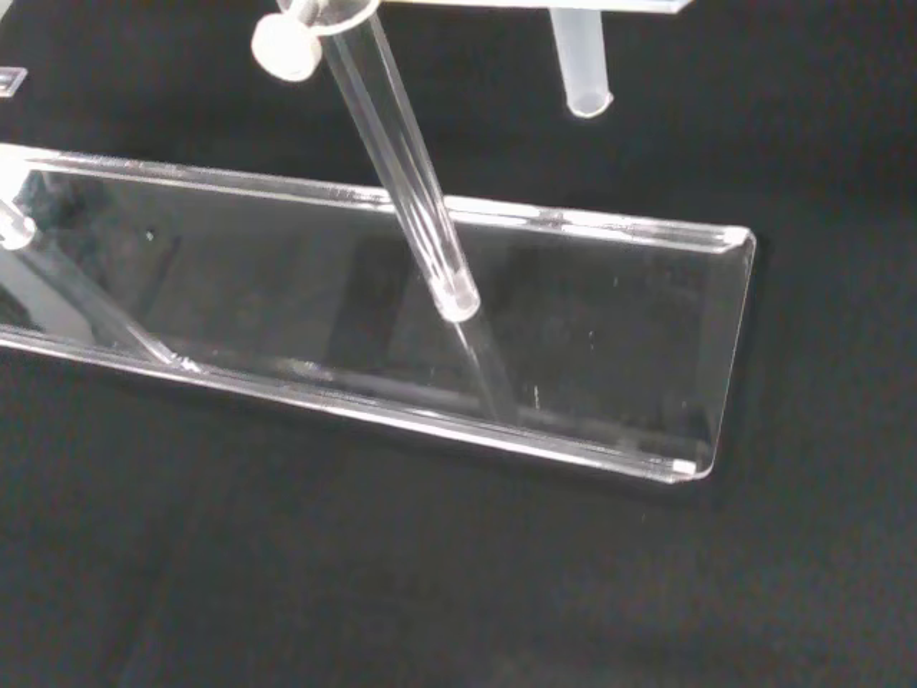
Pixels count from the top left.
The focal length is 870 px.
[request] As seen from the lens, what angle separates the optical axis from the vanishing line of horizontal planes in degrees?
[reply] 58 deg
